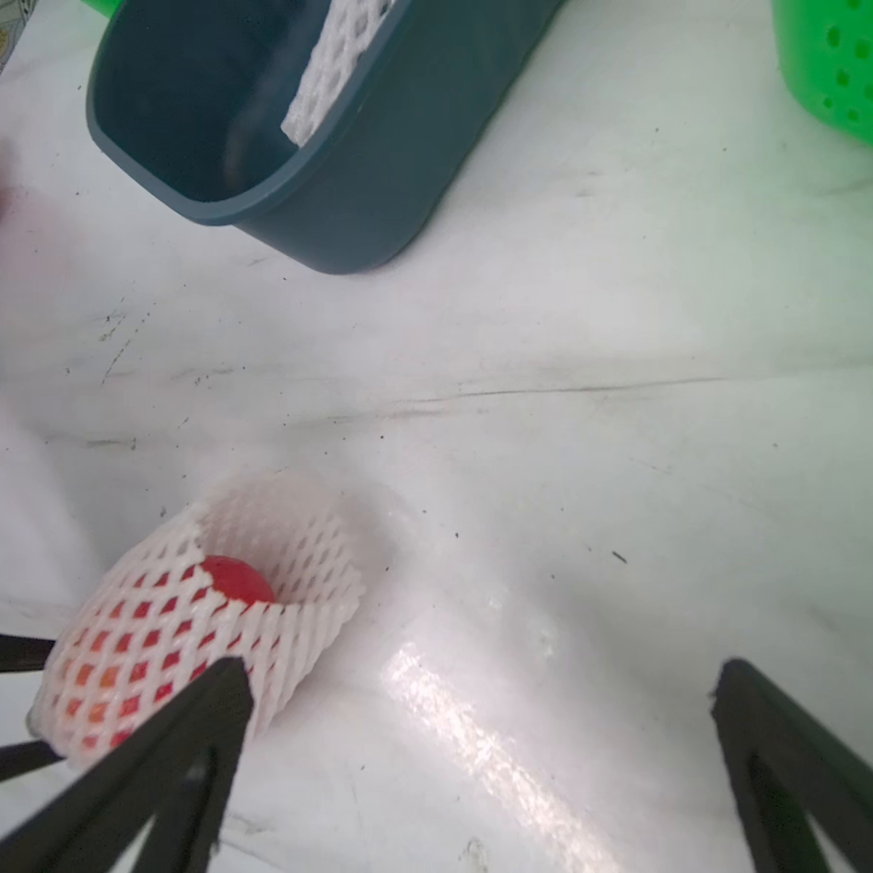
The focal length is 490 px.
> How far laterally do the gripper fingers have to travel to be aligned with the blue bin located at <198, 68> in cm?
13.6 cm left
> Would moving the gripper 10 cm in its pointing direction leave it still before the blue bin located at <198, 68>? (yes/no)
Yes
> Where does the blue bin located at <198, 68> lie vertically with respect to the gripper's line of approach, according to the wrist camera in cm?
12.3 cm up
